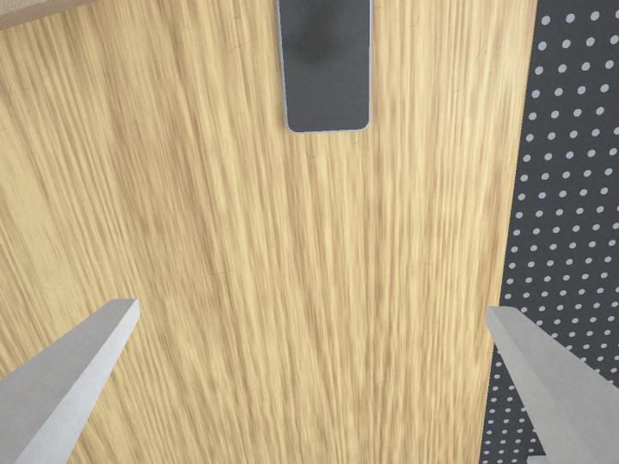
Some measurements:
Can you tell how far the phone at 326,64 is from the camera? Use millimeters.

359

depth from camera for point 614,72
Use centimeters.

120

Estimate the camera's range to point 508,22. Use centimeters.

35

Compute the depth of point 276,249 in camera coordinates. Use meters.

0.44

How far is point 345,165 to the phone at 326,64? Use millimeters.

88

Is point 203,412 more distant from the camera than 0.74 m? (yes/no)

No.

